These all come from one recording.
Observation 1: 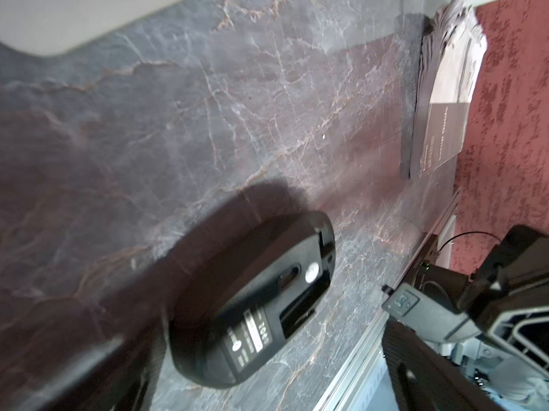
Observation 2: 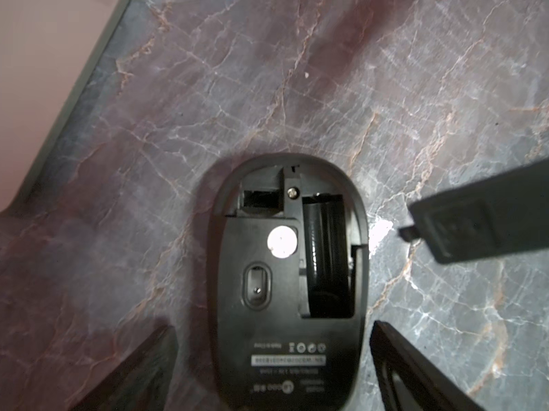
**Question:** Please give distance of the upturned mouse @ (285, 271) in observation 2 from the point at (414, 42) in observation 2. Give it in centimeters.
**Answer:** 14.0 centimeters

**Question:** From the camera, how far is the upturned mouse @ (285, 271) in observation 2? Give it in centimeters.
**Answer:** 7.7 centimeters

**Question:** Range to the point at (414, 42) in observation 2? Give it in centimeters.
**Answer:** 13.0 centimeters

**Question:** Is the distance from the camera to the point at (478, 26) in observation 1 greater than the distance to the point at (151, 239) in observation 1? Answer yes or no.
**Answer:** yes

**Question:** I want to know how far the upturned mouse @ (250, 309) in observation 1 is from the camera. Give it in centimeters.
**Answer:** 9.8 centimeters

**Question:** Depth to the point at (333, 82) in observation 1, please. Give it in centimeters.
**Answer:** 15.6 centimeters

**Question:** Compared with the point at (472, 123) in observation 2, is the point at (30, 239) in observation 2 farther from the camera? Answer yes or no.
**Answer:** no

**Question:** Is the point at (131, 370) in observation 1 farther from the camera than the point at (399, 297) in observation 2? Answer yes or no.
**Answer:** no

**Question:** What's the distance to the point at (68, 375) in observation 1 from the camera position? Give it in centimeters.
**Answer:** 8.0 centimeters

